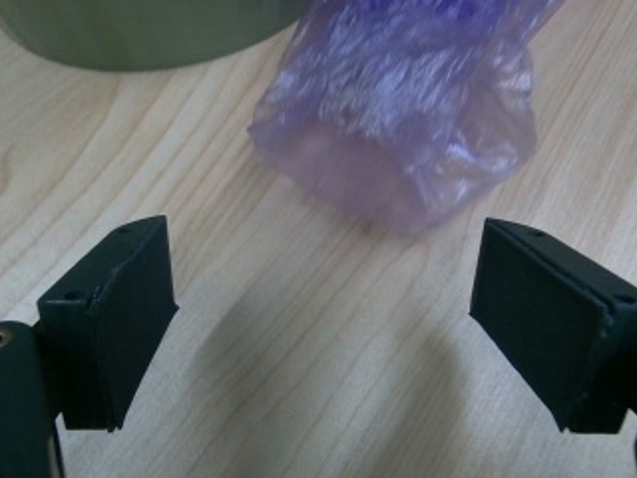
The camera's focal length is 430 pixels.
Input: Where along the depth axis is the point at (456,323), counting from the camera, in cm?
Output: Its depth is about 11.7 centimetres.
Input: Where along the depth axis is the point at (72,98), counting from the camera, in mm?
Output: Depth: 150 millimetres.
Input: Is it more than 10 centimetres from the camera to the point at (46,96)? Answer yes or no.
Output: Yes.
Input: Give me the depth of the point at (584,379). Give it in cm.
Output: About 7.1 centimetres.
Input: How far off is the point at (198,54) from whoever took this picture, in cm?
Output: 15.6 centimetres, roughly.
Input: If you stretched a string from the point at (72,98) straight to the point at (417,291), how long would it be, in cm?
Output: approx 13.7 centimetres
